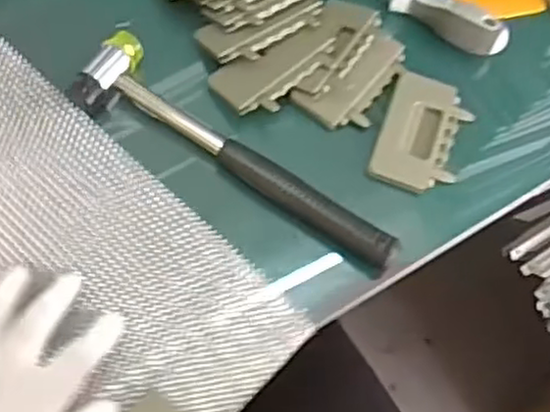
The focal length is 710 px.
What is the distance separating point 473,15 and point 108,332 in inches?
13.11

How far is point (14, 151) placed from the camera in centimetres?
47.2

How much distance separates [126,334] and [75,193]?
0.104 metres

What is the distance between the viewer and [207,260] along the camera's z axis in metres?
0.449

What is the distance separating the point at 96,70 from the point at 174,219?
0.115 meters

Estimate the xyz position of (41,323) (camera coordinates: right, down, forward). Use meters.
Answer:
(-0.138, 0.069, 0.404)

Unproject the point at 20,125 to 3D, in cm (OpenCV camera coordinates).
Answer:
(-17.4, -5.4, 47.6)

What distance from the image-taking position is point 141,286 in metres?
0.438

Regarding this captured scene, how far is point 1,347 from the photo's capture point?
15.27 inches

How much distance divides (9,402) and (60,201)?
14.3cm

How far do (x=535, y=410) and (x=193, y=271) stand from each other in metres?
0.853

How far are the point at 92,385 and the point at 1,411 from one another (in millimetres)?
54

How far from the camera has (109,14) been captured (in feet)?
3.651

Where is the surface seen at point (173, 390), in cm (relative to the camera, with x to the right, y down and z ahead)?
(-6.2, 11.1, 41.2)

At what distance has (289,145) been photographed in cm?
71.9

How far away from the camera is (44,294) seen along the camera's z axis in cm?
41.5

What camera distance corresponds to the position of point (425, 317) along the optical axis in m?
1.224

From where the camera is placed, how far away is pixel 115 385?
40.3 cm
